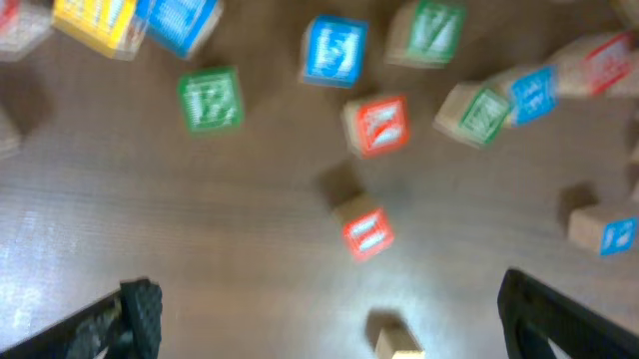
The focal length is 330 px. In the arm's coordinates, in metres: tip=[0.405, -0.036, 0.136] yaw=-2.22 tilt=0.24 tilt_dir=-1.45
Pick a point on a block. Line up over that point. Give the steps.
Block: at (375, 115)
Where the gripper would land: (283, 170)
Offset right in the image ≈ 0.056 m
Offset up in the image ≈ 0.041 m
Image right, in the arm's axes = (cos(yaw), sin(yaw)) = (cos(-2.22), sin(-2.22)) = (-0.605, -0.797)
Image up, in the arm's axes = (-sin(yaw), cos(yaw)) = (0.797, -0.605)
Move = offset right × image right + offset up × image up = 0.056 × (-0.605, -0.797) + 0.041 × (0.797, -0.605) = (-0.001, -0.069) m
New position = tip + move = (0.405, -0.036) + (-0.001, -0.069) = (0.404, -0.105) m
Distance to move = √((-0.001)² + (-0.069)²) = 0.069 m
Lined up before moving (within 0.02 m)? 0.069 ≥ 0.02, so no
